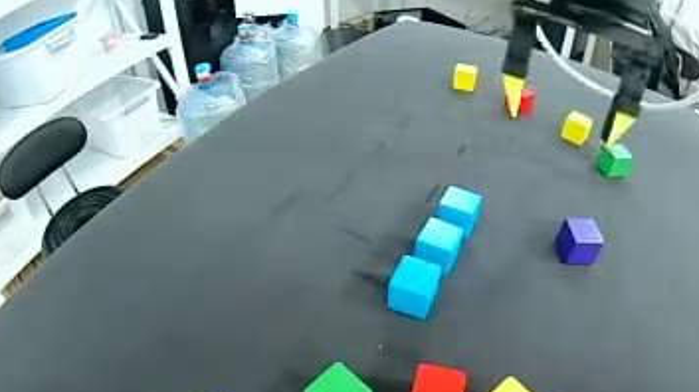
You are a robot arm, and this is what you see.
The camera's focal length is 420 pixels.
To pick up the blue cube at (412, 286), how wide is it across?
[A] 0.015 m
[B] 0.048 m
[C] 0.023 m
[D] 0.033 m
D
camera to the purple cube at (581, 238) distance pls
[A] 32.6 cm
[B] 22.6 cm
A
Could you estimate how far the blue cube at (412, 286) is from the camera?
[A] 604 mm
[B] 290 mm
B
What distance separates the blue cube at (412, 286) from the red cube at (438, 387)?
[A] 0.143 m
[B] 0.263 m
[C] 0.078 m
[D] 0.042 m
C
